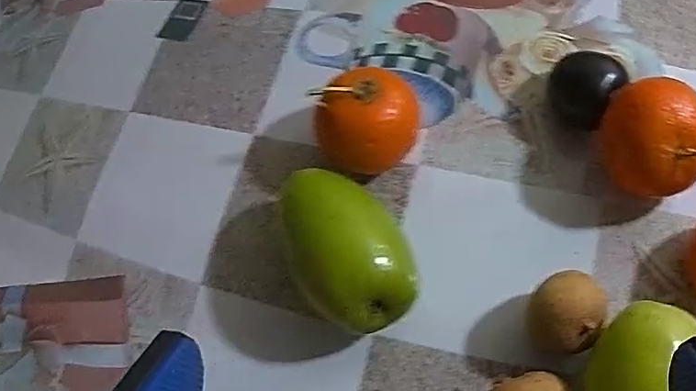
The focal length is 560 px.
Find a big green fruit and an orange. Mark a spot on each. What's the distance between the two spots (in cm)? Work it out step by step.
Big green fruit: at (353, 263), depth: about 15.6 cm
Orange: at (658, 135), depth: about 16.2 cm
Offset in the image plane: about 9.8 cm
Depth offset = 16.2 - 15.6 = 0.6 cm
Distance = sqrt(offset in the image plane^2 + depth offset^2) = sqrt(9.8^2 + 0.6^2) = 9.8 cm
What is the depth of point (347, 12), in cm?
23.3
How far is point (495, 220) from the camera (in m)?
0.191
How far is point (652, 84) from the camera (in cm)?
16.8
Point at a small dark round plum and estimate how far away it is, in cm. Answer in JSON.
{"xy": [582, 82], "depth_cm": 18.7}
